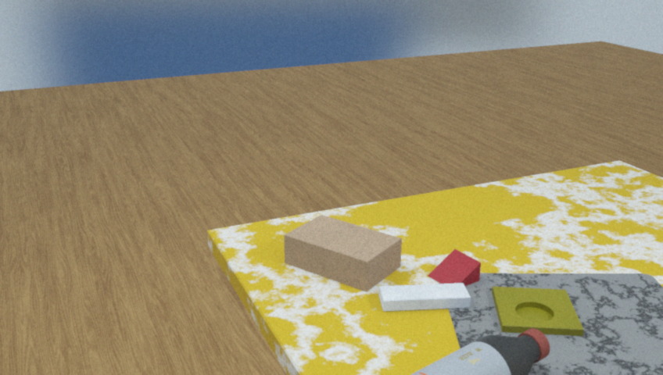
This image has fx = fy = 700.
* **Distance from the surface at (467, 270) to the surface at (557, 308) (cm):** 11.6 cm
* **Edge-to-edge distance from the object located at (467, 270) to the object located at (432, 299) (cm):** 0.6 cm
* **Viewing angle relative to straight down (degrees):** 69°
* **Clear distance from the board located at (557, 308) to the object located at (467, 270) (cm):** 2.8 cm
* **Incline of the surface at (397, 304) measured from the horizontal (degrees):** 88°
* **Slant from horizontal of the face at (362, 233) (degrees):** 0°
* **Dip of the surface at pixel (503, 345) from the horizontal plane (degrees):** 14°
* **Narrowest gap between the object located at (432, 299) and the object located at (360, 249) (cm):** 1.8 cm
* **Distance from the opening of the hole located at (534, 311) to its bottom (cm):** 0.7 cm
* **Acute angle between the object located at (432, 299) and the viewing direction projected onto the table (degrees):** 85°
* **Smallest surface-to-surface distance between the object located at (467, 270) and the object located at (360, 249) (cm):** 3.9 cm
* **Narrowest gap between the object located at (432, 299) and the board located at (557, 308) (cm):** 2.9 cm
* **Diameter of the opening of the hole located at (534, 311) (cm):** 4.2 cm
